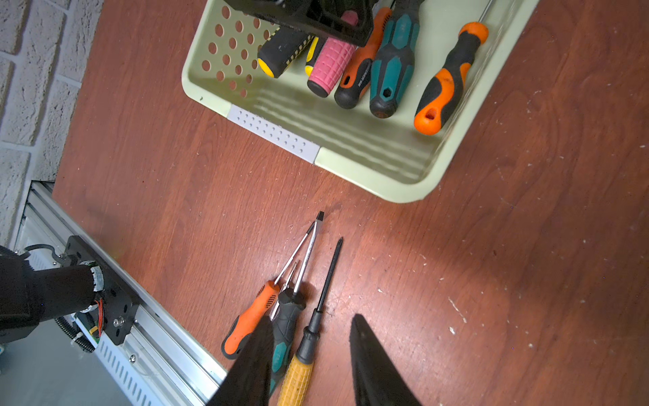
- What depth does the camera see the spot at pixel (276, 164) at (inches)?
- 9.6 in
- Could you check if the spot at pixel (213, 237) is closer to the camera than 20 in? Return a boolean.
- true
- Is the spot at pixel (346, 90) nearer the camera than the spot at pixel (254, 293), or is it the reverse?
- the spot at pixel (346, 90)
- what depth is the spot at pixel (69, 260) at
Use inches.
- 14.5 in
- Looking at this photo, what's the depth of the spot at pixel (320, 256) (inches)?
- 8.6 in
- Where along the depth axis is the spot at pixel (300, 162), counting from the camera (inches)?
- 9.1 in
